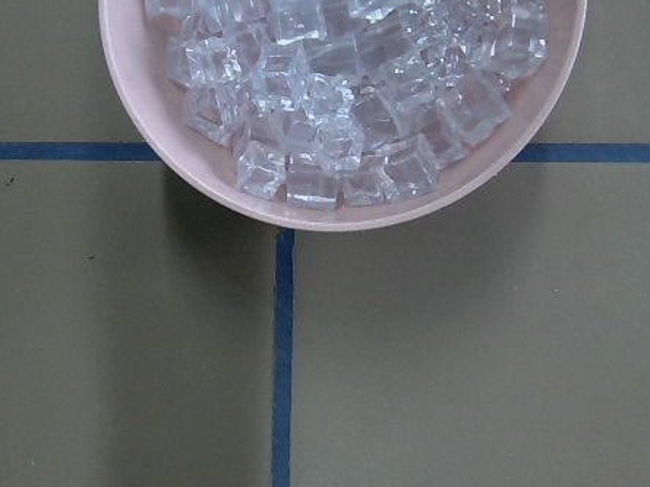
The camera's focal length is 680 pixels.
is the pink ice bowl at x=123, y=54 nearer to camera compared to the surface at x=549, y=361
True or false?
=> True
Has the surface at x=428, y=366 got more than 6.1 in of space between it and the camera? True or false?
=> True
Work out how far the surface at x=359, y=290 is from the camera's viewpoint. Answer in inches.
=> 14.7
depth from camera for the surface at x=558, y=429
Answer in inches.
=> 14.5
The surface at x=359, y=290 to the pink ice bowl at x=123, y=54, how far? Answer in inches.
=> 6.8
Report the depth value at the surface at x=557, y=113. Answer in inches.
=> 14.7
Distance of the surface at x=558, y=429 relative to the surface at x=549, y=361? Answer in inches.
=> 1.4
